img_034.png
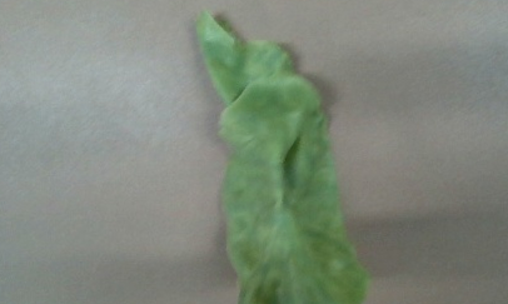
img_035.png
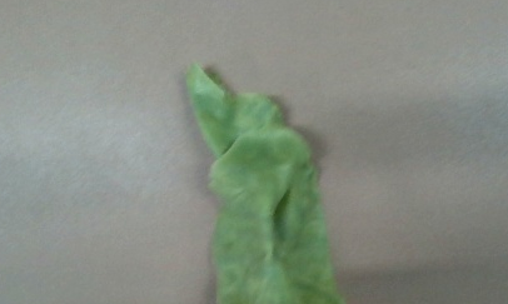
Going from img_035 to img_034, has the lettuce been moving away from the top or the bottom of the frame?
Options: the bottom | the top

the bottom

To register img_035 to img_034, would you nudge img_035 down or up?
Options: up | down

up

